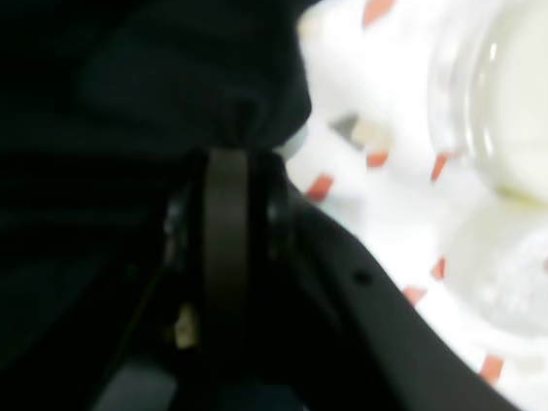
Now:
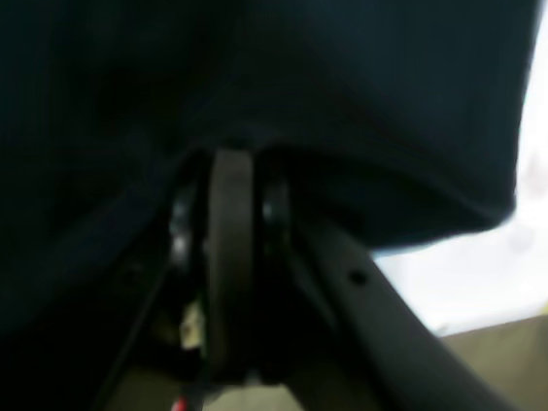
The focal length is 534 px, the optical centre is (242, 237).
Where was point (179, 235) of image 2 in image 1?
on the gripper
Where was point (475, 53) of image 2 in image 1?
hidden
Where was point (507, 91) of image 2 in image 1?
hidden
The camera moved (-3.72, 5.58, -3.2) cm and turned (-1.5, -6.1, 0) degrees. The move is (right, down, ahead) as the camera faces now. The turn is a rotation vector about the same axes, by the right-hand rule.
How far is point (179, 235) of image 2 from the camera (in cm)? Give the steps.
Match in image 1: it moves with the camera, so can't triangulate
Estimated depth ~ 9.3 cm
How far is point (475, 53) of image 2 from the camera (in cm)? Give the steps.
Match in image 1: hidden, so can't triangulate
Estimated depth ~ 14.7 cm
